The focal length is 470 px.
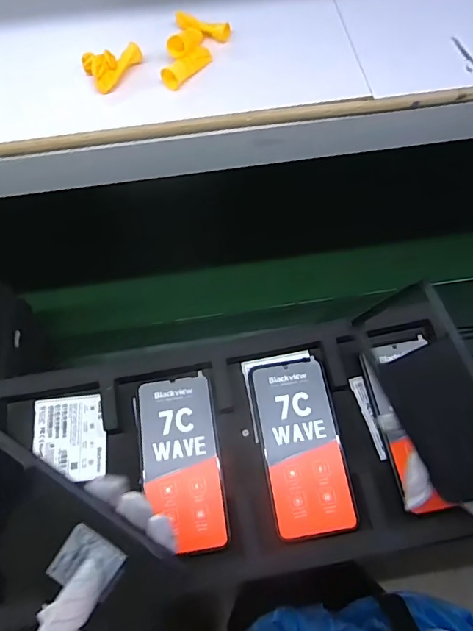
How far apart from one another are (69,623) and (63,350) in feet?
2.01

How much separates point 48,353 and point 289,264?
0.47 metres

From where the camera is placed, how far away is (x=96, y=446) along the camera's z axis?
18.46 inches

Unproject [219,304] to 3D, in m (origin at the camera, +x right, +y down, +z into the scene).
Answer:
(-0.033, -0.021, 0.942)

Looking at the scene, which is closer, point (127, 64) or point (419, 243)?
point (127, 64)

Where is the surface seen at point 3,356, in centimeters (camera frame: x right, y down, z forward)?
(-31.4, 5.5, 62.9)

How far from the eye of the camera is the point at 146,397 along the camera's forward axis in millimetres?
473

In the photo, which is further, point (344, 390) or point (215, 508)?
point (344, 390)

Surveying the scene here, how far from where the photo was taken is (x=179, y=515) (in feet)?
1.40

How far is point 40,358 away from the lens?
2.410ft

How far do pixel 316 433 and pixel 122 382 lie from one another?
203 millimetres

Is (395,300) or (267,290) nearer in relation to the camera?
(395,300)

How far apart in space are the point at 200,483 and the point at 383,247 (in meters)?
0.57

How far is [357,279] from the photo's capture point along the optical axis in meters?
0.88

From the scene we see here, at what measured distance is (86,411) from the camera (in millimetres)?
484

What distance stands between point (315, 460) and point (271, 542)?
8.3cm

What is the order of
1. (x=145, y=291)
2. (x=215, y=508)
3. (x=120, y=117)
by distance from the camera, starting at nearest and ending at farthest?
1. (x=215, y=508)
2. (x=145, y=291)
3. (x=120, y=117)

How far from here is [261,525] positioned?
16.72 inches

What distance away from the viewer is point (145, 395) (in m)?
0.47

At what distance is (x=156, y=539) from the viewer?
287mm

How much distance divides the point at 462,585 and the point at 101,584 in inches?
53.92

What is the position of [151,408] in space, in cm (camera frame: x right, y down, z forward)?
(-8.5, 9.3, 46.9)

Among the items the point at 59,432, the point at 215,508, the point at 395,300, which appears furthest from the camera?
the point at 59,432
